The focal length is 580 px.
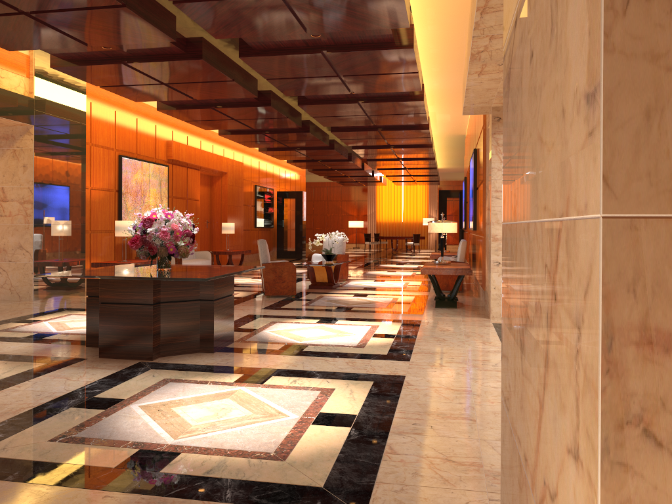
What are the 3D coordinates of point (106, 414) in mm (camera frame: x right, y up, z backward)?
(-1433, -1160, -3633)

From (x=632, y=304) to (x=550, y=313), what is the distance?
0.36 meters

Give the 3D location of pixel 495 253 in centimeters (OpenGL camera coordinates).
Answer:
(204, -32, -746)

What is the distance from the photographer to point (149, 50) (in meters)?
7.27

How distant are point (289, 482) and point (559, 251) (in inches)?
83.9

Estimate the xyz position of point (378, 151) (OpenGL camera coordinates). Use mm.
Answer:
(1189, 2142, -16080)

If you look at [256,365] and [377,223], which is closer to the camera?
[256,365]

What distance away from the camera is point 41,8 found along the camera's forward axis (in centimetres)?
563

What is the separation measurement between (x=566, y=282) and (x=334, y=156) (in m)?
16.6

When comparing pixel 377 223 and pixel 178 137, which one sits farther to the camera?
pixel 377 223

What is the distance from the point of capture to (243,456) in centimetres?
298

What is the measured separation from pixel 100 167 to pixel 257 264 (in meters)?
7.68

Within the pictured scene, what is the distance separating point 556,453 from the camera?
1.00 meters

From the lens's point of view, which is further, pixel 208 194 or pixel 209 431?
pixel 208 194

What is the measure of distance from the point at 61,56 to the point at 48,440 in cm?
590

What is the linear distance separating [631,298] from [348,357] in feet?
15.4

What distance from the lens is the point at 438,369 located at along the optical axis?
4816 millimetres

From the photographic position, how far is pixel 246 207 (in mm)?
18812

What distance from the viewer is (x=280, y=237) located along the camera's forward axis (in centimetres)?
2154

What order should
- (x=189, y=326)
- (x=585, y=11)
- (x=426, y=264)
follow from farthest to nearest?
(x=426, y=264) > (x=189, y=326) > (x=585, y=11)

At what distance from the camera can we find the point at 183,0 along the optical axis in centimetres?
548

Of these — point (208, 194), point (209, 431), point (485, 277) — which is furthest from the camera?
point (208, 194)

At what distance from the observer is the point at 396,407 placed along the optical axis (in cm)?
379
